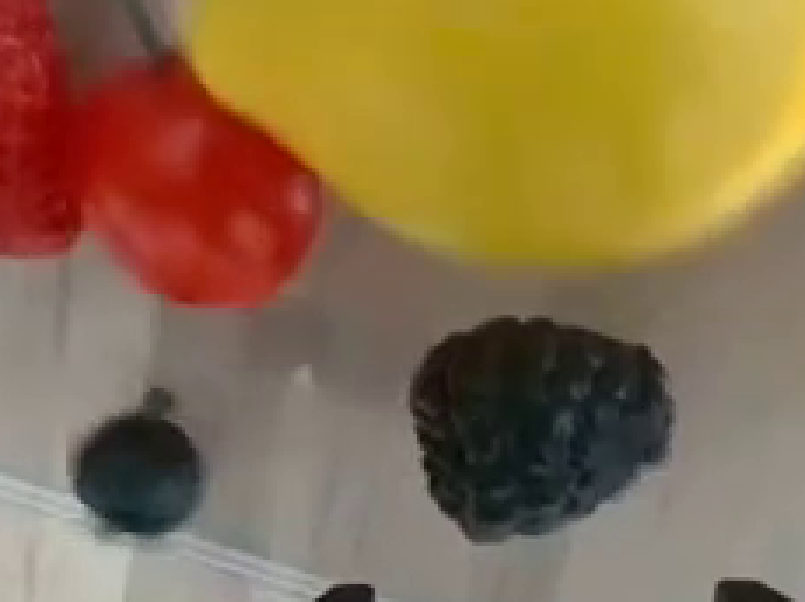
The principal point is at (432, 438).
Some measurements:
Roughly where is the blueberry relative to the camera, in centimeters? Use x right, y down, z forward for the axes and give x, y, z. (-3.8, 0.4, 14.0)
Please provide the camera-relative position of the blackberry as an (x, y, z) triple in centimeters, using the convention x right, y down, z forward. (0.9, -0.2, 12.2)
